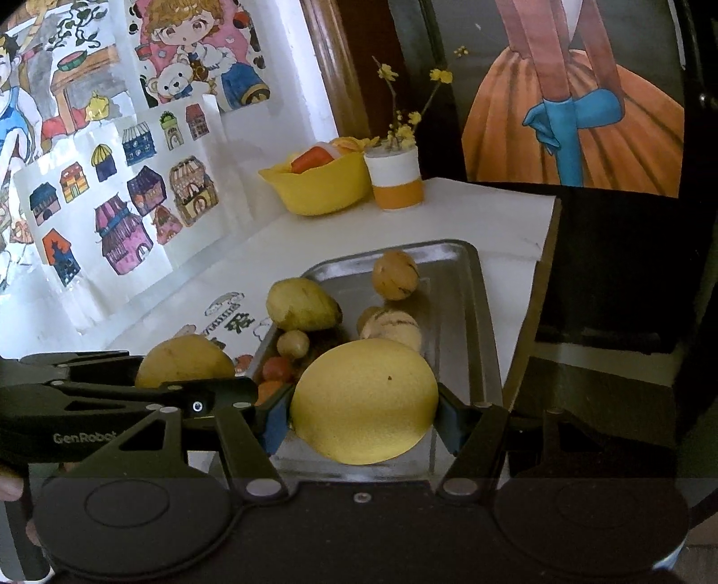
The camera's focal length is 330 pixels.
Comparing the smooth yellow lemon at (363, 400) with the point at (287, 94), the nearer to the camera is the smooth yellow lemon at (363, 400).
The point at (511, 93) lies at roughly 0.591 metres from the camera.
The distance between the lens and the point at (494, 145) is 0.698 metres.
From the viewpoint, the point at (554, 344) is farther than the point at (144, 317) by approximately 0.537 metres.
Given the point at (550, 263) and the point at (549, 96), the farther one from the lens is the point at (549, 96).
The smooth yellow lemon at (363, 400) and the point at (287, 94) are 0.683 metres apart.
